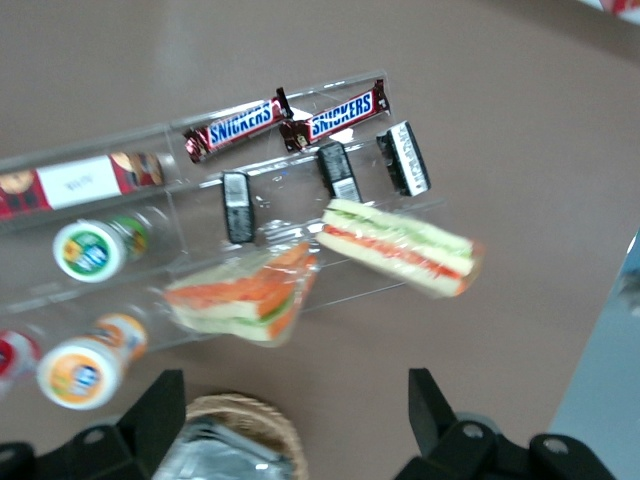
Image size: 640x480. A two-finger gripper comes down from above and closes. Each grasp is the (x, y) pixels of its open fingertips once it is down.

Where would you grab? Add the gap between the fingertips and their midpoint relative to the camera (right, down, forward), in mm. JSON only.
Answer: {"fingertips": [[58, 329], [128, 392]], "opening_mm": 81, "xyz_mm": [-202, 106, 334]}

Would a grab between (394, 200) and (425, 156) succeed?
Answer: No

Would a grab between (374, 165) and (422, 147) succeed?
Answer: Yes

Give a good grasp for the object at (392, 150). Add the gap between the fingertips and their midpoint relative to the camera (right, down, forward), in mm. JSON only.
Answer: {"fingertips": [[373, 165], [425, 153]], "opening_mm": 59, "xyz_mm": [82, -88, 419]}

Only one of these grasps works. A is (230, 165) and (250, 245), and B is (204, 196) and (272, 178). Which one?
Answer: B

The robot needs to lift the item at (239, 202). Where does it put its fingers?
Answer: [[217, 208], [265, 203]]

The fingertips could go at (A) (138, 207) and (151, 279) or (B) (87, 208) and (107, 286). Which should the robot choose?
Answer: B

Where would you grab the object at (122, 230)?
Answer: [[86, 209], [119, 283]]

